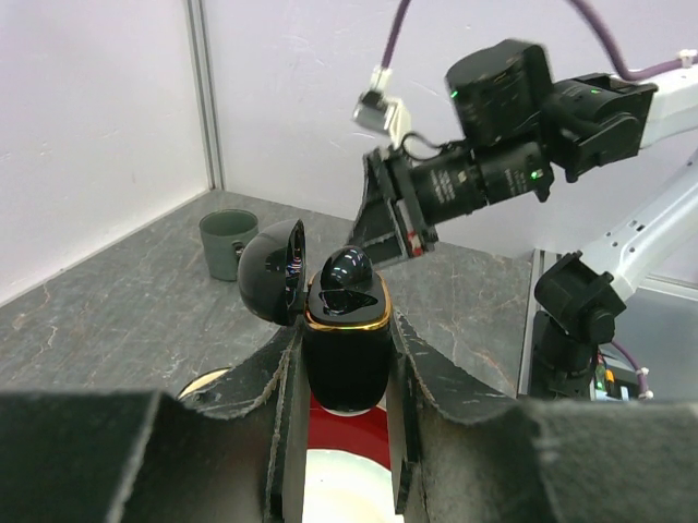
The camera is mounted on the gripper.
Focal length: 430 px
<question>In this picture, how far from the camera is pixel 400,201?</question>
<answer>367 millimeters</answer>
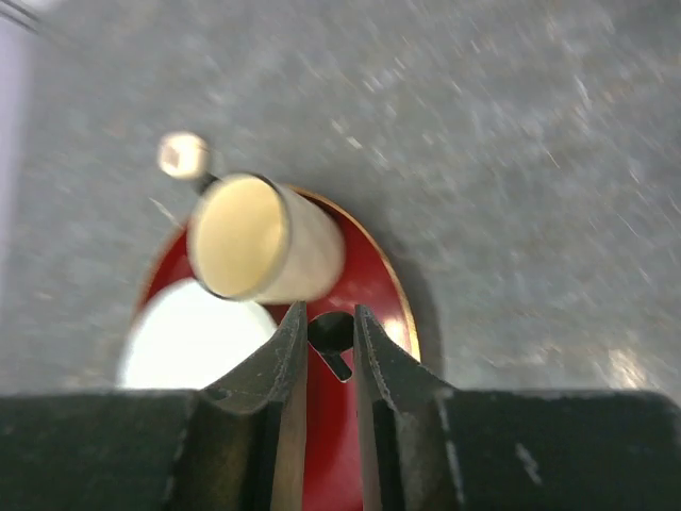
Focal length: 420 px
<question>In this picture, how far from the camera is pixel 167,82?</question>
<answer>490 millimeters</answer>
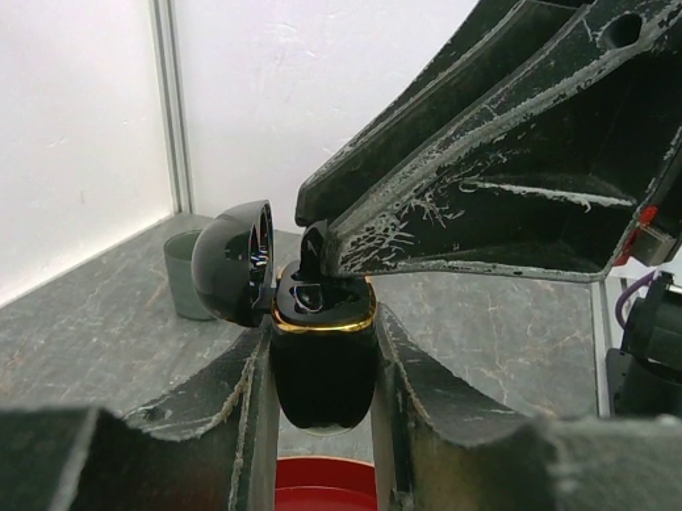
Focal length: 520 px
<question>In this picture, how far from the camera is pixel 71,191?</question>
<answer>757 millimeters</answer>
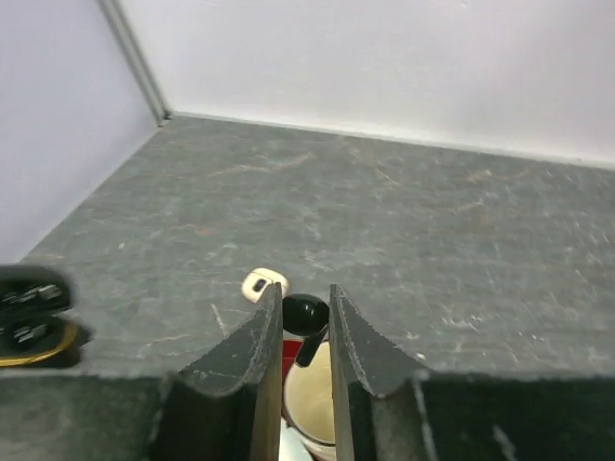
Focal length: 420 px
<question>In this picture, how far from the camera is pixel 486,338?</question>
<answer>432 millimeters</answer>
